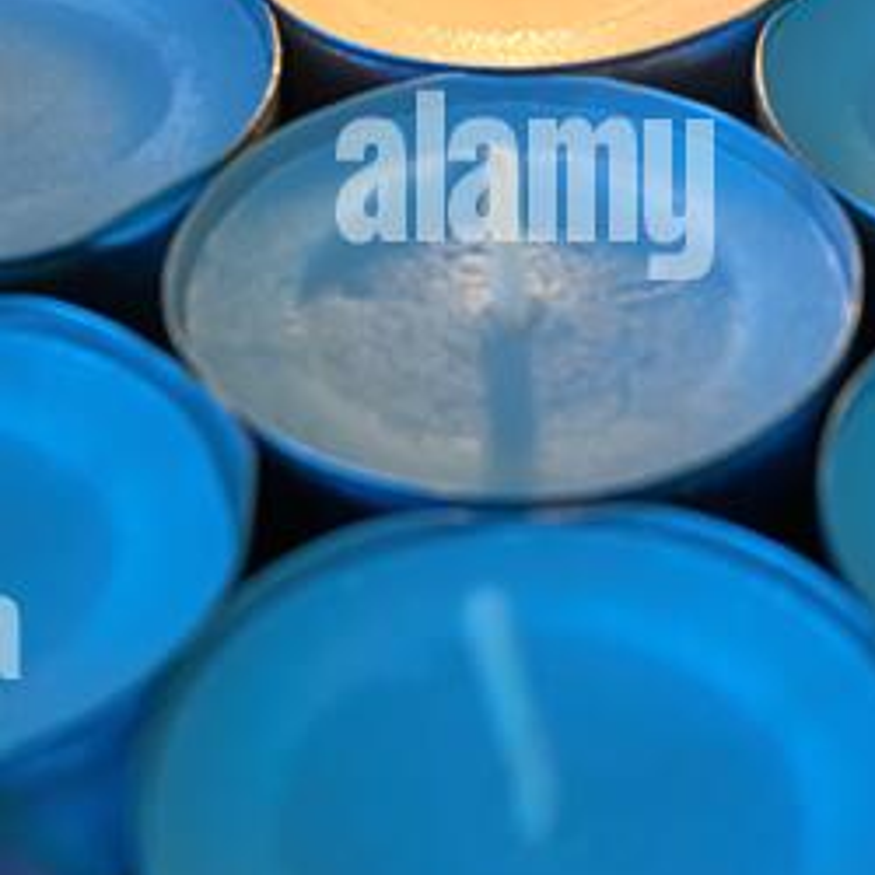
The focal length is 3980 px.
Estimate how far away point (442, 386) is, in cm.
20.9
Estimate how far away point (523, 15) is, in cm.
23.3
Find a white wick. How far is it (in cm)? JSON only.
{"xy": [512, 708], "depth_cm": 19.3}
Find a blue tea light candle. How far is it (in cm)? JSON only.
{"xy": [544, 761], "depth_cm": 19.1}
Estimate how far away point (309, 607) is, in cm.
19.7
